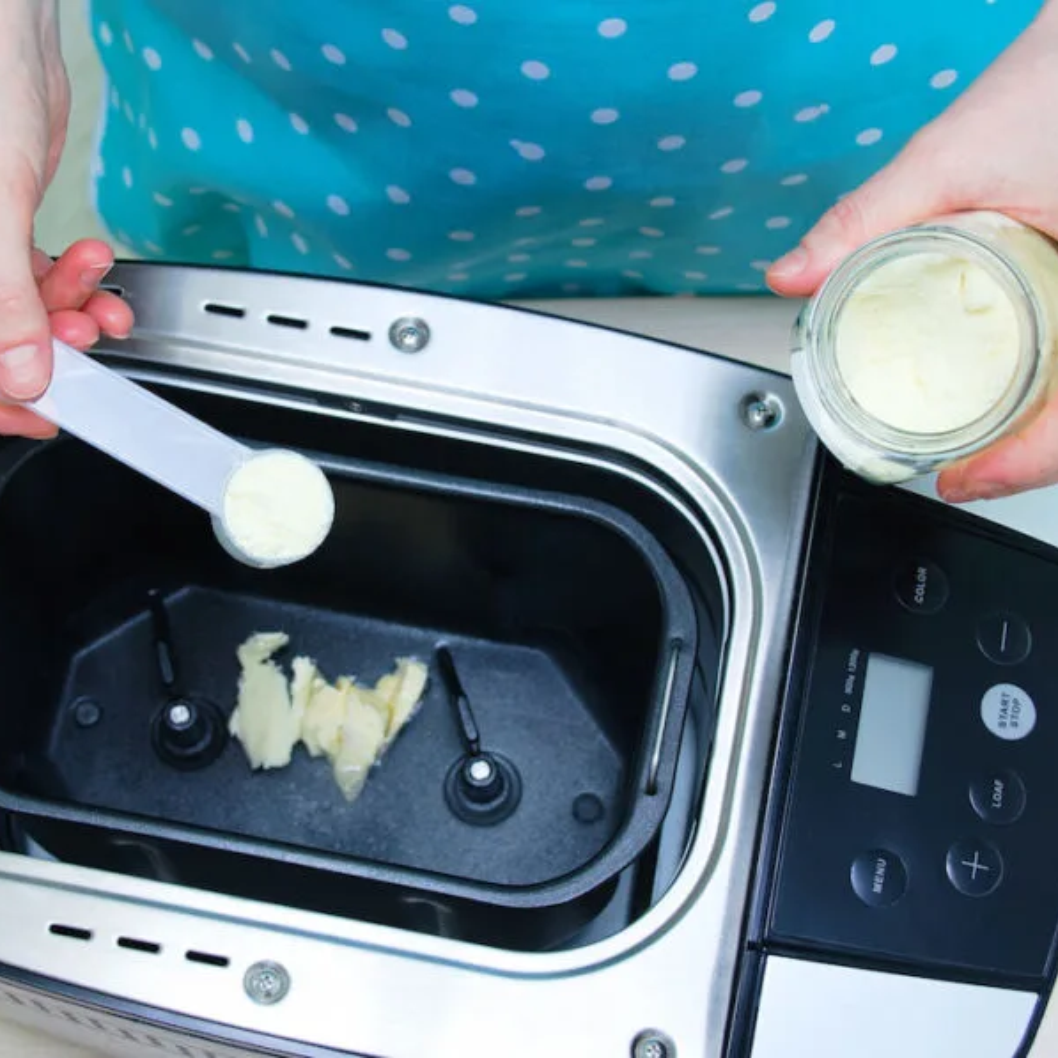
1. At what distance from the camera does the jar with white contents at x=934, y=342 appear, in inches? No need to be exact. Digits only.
19
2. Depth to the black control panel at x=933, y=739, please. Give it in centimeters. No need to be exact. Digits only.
53
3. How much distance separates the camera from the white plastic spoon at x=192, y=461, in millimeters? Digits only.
537
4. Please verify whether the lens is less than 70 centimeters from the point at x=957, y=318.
Yep
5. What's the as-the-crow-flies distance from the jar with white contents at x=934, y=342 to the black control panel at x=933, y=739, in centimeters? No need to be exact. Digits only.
13
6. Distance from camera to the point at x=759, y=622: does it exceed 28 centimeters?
Yep
